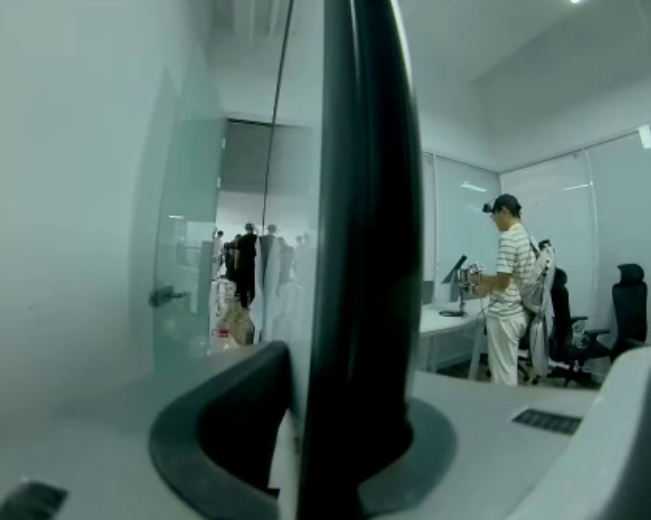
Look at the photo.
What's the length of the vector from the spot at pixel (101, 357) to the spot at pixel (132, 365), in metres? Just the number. 0.291
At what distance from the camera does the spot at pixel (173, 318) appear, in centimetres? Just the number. 108.0
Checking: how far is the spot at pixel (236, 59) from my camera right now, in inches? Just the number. 60.9
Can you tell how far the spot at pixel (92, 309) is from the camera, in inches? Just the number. 24.2
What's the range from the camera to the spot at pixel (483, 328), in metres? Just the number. 1.882
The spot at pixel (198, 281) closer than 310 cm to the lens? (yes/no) Yes.
